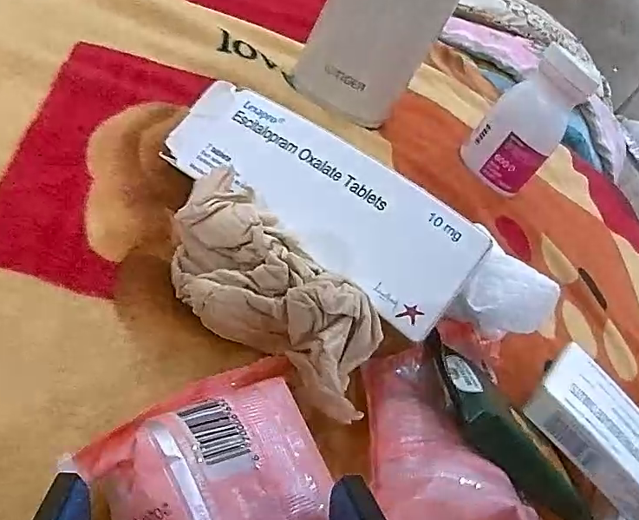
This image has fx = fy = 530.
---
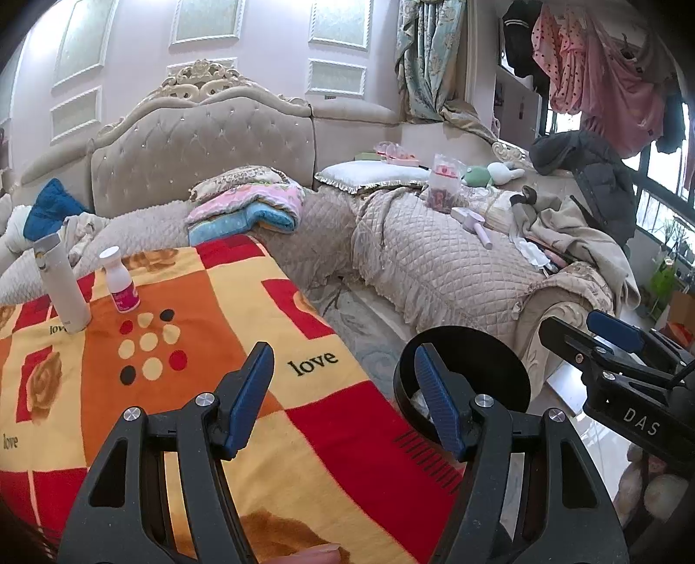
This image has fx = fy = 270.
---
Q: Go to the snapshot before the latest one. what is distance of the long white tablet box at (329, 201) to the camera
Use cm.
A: The camera's distance to the long white tablet box at (329, 201) comes out to 18.0 centimeters.
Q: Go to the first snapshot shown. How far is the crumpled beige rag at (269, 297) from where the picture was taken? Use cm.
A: The camera is separated from the crumpled beige rag at (269, 297) by 15.0 centimeters.
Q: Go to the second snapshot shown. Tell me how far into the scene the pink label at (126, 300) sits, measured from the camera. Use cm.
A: The depth at the pink label at (126, 300) is 33.4 centimeters.
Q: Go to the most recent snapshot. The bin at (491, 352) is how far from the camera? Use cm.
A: The image puts the bin at (491, 352) at a depth of 37.6 centimeters.
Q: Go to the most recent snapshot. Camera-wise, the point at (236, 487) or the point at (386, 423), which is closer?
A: From the camera's viewpoint, the closer of the point at (236, 487) and the point at (386, 423) is the point at (236, 487).
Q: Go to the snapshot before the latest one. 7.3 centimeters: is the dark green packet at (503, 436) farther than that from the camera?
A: Yes
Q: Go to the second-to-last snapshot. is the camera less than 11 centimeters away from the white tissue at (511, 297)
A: No
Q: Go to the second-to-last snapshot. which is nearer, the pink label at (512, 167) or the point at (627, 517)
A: Checking the pink label at (512, 167) against the point at (627, 517), the one with less depth is the point at (627, 517).
